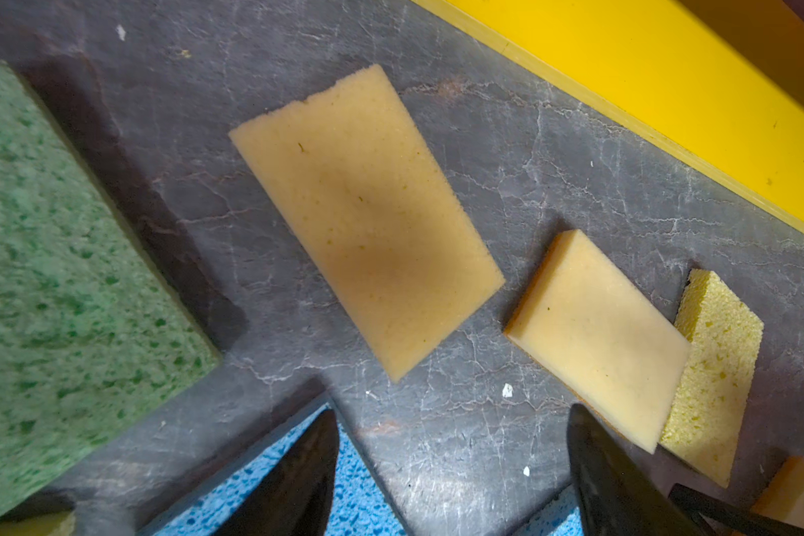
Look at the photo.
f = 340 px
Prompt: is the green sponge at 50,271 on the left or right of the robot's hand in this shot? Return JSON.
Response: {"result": "left"}

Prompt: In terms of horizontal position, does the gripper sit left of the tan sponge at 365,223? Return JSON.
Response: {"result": false}

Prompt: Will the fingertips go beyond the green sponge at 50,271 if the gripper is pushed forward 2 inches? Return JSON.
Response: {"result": true}

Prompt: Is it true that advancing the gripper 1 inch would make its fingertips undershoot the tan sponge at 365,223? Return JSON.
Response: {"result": true}

